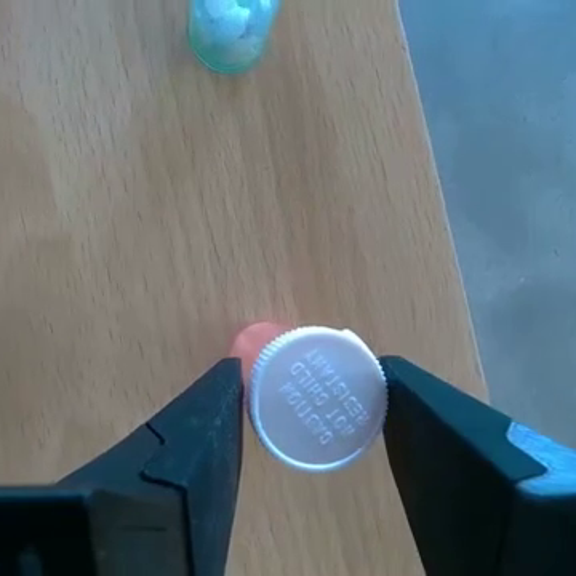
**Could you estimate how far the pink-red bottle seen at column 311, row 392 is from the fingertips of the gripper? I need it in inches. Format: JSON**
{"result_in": 0.6}

